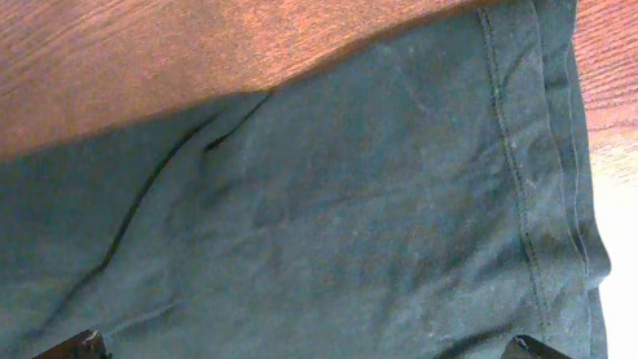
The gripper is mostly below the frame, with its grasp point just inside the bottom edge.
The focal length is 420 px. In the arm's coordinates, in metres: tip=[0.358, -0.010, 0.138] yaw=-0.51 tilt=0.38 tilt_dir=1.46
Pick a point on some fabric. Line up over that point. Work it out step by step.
Fabric: at (309, 240)
Spot straight below the gripper: (344, 241)
Offset right in the image ≈ -0.021 m
Offset up in the image ≈ 0.000 m
Image right, in the arm's axes = (cos(yaw), sin(yaw)) = (cos(-0.51), sin(-0.51)) = (0.873, -0.488)
Image up, in the arm's axes = (-sin(yaw), cos(yaw)) = (0.488, 0.873)
Move = offset right × image right + offset up × image up = -0.021 × (0.873, -0.488) + 0.000 × (0.488, 0.873) = (-0.018, 0.010) m
New position = tip + move = (0.358, -0.010) + (-0.018, 0.010) = (0.340, 0.000) m
Distance to move = √((-0.018)² + 0.010²) = 0.021 m
Already lined up (within 0.02 m)? 0.021 ≥ 0.02, so no
